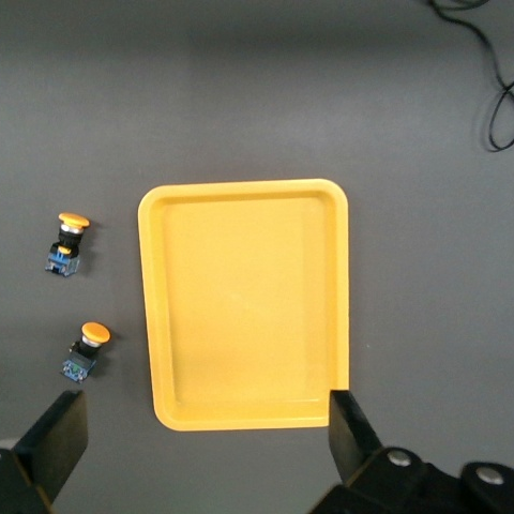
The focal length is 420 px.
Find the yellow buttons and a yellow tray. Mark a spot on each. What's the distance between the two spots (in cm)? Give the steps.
Yellow buttons: at (67, 245), depth ≈ 54.0 cm
Yellow tray: at (246, 306), depth ≈ 56.8 cm
Gap across the image ≈ 24.9 cm
Depth gap = 56.8 − 54.0 = 2.8 cm
Distance = √(gap across the image² + depth gap²) = √(24.9² + 2.8²) = 25.1 cm
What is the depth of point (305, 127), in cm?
53.2
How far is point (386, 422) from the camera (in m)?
0.589
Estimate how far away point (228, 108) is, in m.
0.532
